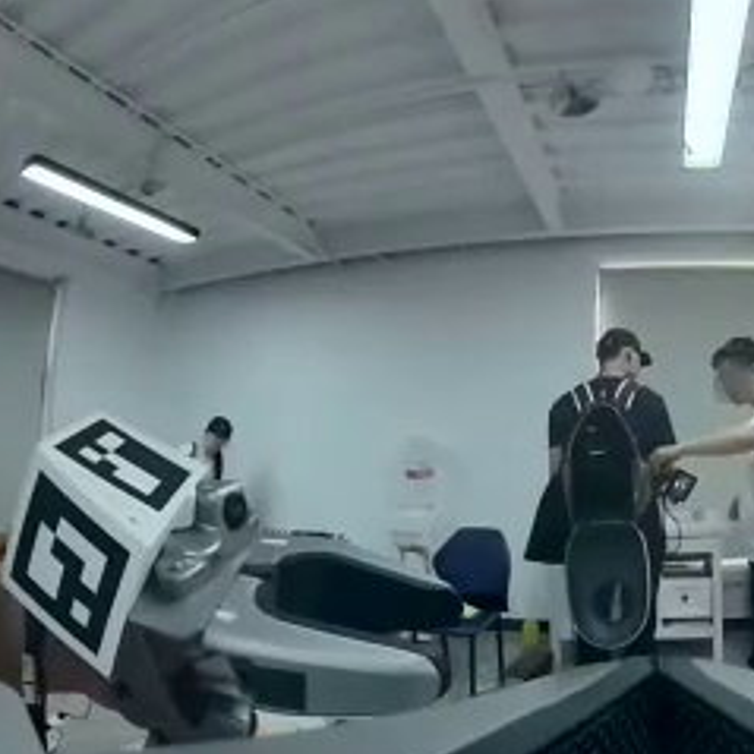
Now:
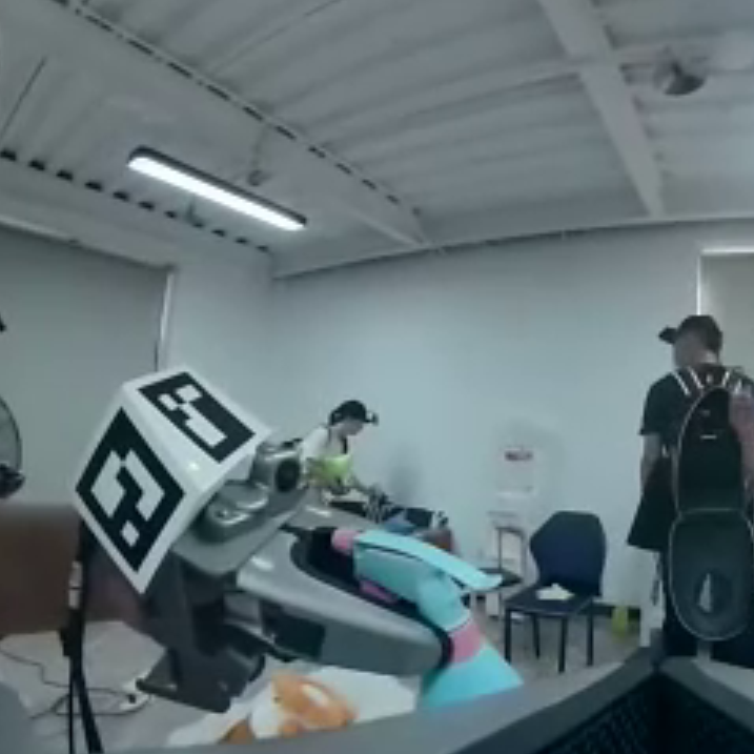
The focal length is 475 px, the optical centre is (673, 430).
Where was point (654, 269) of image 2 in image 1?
[552, 283]
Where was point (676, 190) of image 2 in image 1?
[574, 206]
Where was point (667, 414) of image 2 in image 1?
[567, 429]
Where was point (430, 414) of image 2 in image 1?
[327, 432]
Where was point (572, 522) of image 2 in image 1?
[476, 538]
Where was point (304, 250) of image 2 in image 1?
[196, 263]
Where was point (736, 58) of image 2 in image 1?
[630, 82]
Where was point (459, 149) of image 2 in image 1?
[356, 161]
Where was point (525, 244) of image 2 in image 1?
[422, 257]
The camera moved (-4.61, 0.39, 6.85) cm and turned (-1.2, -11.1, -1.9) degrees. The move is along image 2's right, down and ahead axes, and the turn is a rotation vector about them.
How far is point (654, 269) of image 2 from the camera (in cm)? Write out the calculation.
Match in image 1: (552, 283)
Lens distortion: small
Without the rotation = (552, 283) rotated by (1.2, 11.1, 1.9) degrees = (651, 274)
Shift in y = 274 - 269 = 5 px, too small to triangulate
Estimated depth ≈ 315.6 cm
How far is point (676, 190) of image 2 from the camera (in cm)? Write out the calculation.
Match in image 1: (574, 206)
Lens distortion: too large to triangulate
Estimated depth ≈ 289.3 cm
